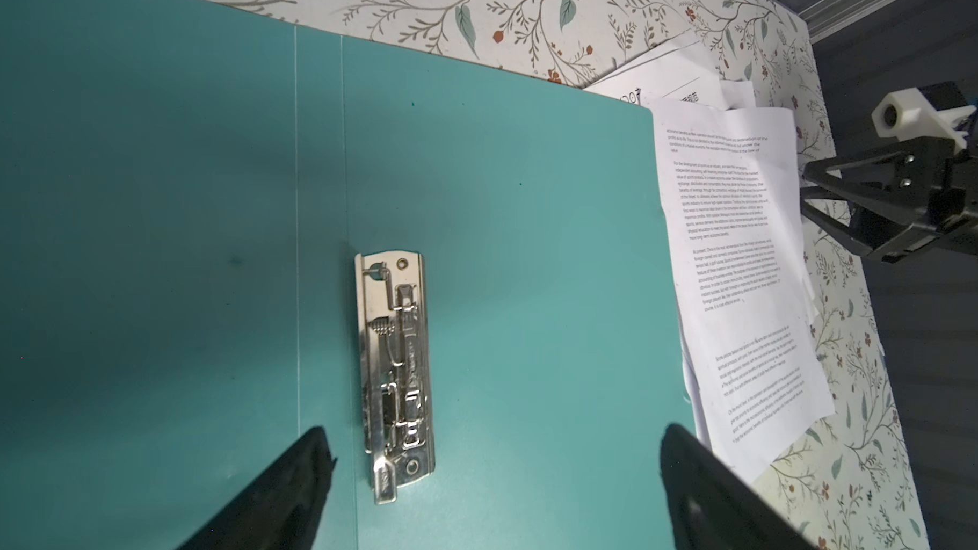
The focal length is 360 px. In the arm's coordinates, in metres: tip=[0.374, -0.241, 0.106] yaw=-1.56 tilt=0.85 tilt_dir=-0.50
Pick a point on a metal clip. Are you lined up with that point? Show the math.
Metal clip: pixel (396, 374)
Spot straight below the gripper: (401, 402)
Offset right in the picture ≈ -0.003 m
Offset up in the picture ≈ 0.011 m
Picture right, in the arm's axes = (cos(yaw), sin(yaw)) = (cos(-1.56), sin(-1.56)) = (0.011, -1.000)
Picture up, in the arm's axes = (-sin(yaw), cos(yaw)) = (1.000, 0.011)
Move = offset right × picture right + offset up × picture up = -0.003 × (0.011, -1.000) + 0.011 × (1.000, 0.011) = (0.011, 0.003) m
Target = tip + move = (0.374, -0.241) + (0.011, 0.003) = (0.385, -0.238) m
Distance to move = √(0.011² + 0.003²) = 0.011 m
Lined up (within 0.02 m)? 0.011 < 0.02, so yes
